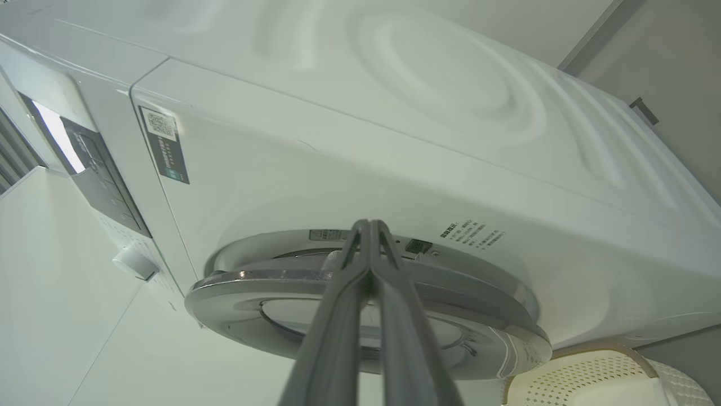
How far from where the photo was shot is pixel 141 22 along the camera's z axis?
0.162m

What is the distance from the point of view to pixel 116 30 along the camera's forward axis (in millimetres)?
152
